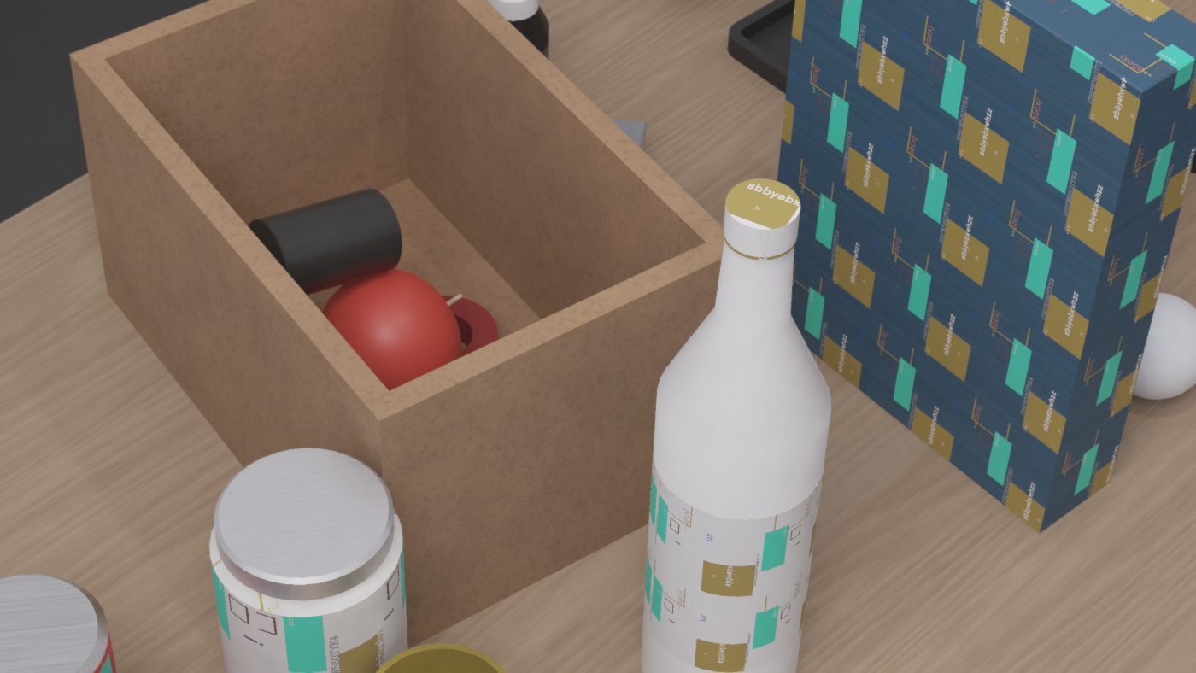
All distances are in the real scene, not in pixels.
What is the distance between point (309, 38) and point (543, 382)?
290mm

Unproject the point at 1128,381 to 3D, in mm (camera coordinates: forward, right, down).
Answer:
(1253, 263, 22)

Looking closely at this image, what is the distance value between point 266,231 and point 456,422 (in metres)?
0.165

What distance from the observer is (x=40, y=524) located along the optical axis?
1.277 m

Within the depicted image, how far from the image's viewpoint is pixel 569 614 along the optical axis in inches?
49.05

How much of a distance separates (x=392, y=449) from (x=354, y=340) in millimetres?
151

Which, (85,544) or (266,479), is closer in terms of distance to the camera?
(266,479)

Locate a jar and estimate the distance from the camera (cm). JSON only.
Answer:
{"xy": [308, 566], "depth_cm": 108.1}

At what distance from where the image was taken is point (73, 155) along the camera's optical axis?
9.372 ft

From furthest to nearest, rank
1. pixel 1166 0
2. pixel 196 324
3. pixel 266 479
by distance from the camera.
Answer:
pixel 1166 0 > pixel 196 324 > pixel 266 479

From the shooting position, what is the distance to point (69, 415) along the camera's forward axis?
133.0 centimetres

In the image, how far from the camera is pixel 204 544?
1271mm

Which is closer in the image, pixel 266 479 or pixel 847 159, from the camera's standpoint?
pixel 266 479

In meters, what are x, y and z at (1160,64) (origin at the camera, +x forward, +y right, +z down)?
(1.092, 0.243, -0.118)

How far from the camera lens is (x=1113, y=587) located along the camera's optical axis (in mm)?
1267

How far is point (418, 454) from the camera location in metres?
1.135

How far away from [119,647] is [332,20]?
35.5 centimetres

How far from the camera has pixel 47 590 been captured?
110.9cm
